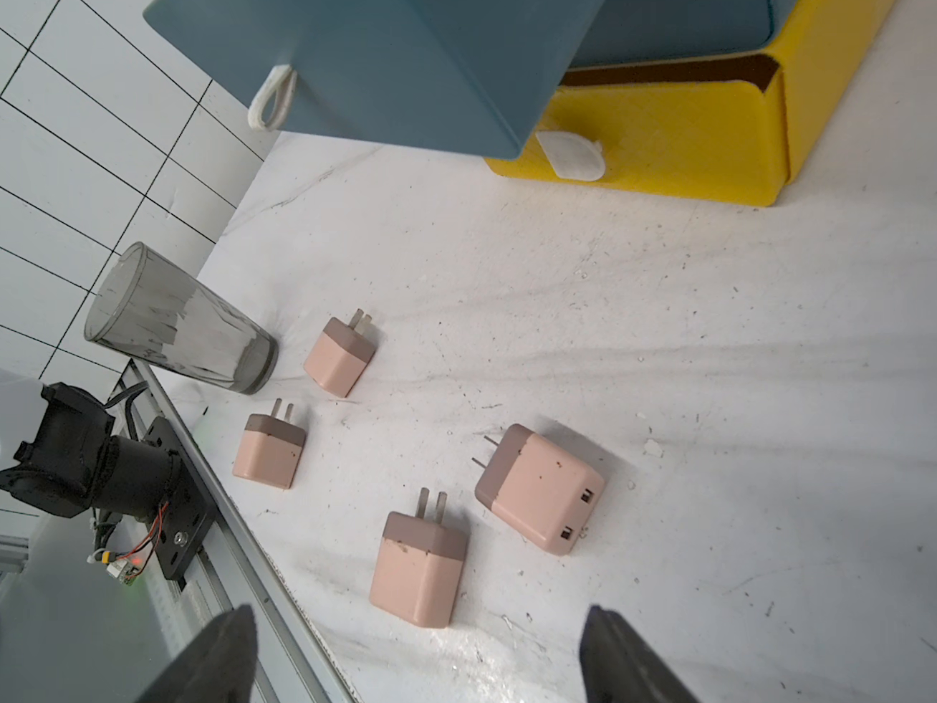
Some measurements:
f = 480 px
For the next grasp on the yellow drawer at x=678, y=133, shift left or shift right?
right
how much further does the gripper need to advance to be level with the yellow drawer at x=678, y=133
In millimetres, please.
172 mm
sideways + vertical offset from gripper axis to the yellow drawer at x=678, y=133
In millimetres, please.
right: 114 mm, then up: 78 mm
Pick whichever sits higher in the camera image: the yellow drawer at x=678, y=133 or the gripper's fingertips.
the yellow drawer at x=678, y=133
